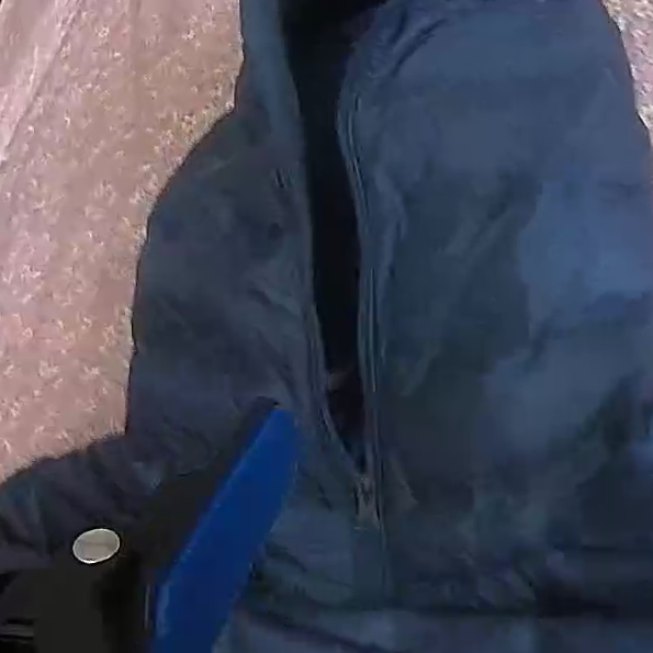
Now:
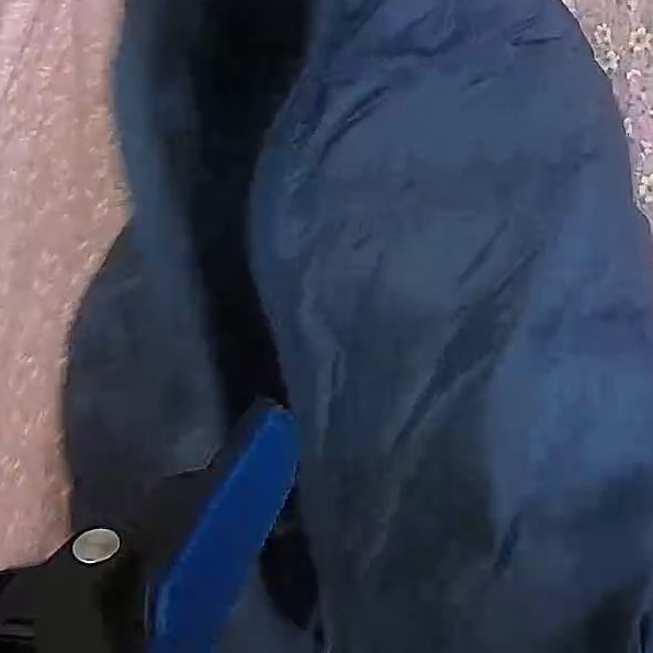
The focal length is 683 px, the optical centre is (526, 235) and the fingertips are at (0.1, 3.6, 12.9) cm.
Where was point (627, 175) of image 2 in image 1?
[632, 104]
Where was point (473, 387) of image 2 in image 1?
[508, 233]
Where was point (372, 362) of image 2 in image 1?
[427, 221]
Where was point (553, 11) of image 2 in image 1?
out of view
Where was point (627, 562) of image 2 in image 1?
[629, 363]
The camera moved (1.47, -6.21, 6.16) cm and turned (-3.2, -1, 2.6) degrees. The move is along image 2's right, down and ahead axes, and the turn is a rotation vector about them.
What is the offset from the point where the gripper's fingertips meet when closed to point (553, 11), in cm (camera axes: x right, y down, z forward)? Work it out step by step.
In image 1: out of view, so can't triangulate
Estimated depth: about 24.4 cm
Right of the camera: about 1.0 cm
Down from the camera: about -8.3 cm
Offset = (right, down, depth) - fingertips = (1.0, -8.3, 24.4) - (0.1, 3.6, 12.9) = (0.9, -11.9, 11.5) cm
Between the fingers? no
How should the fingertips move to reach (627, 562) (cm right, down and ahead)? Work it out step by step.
In image 1: (629, 363)
Lens distortion: too large to triangulate
Estimated depth: about 17.1 cm
Right of the camera: about 2.8 cm
Down from the camera: about 9.0 cm
Offset = (right, down, depth) - fingertips = (2.8, 9.0, 17.1) - (0.1, 3.6, 12.9) = (2.7, 5.4, 4.2) cm
Between the fingers? no
